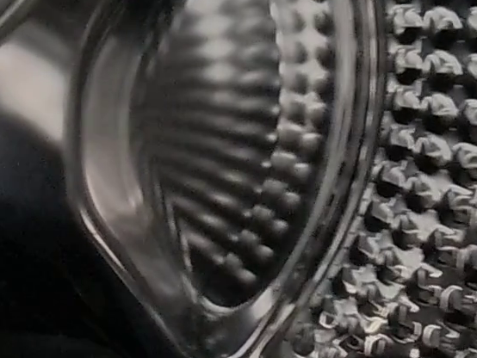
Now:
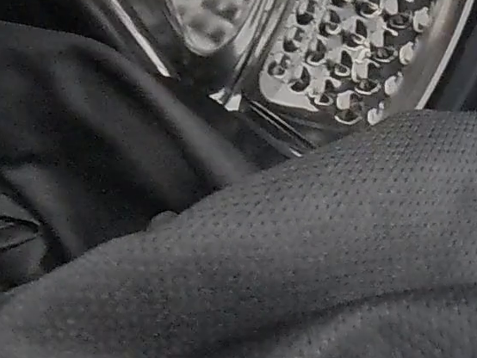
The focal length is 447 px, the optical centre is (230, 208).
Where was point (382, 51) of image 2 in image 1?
[433, 352]
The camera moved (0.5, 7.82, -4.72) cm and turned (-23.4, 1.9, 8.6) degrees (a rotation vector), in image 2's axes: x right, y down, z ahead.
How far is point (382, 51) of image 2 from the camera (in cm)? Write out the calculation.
In image 1: (433, 352)
Lens distortion: too large to triangulate
Depth: about 31.3 cm
